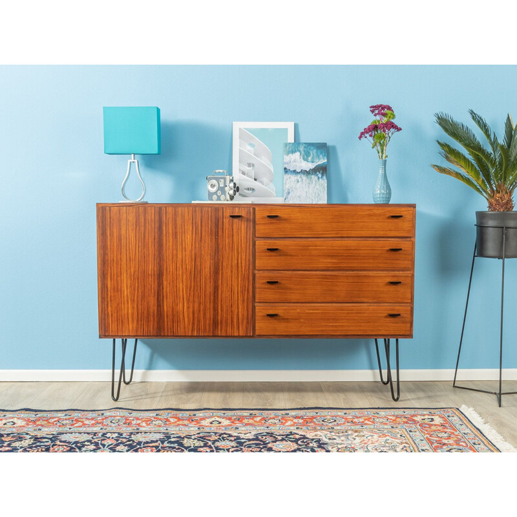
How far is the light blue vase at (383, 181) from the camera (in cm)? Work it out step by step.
Edge pixels: (382, 159), (381, 203)
Actual size ≈ 24.6 cm
Size in pixels = √((382 − 381)² + (203 − 159)²) = 44 px
Focal length ≈ 540 px
Distance = focal length × actual size ÷ size in pixels = 540 × 24.6 ÷ 44 = 301.9 cm
